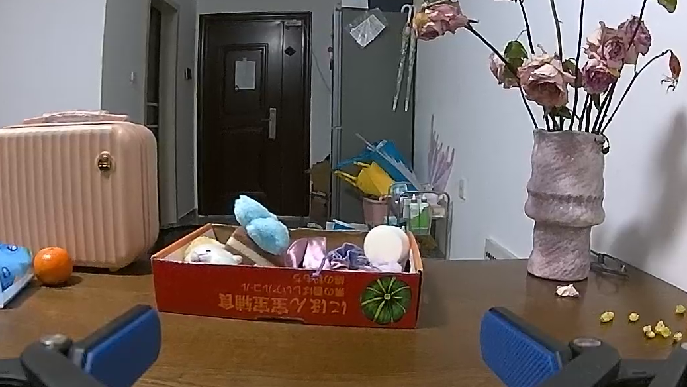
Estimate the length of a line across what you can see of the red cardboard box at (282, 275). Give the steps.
Real size ≈ 32.6 cm
Edges: (152, 268), (420, 283)
Size in the image = √((420 - 152)² + (283 - 268)²) = 268 px
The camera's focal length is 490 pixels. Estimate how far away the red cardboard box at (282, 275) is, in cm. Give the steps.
Depth = focal length · real size / size in the image = 490 · 32.6 / 268 = 59.6 cm
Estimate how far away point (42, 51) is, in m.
2.736
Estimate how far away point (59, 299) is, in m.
0.609
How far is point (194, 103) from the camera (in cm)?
498.7
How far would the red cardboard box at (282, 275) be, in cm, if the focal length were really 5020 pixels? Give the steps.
Depth = focal length · real size / size in the image = 5020 · 32.6 / 268 = 610.6 cm
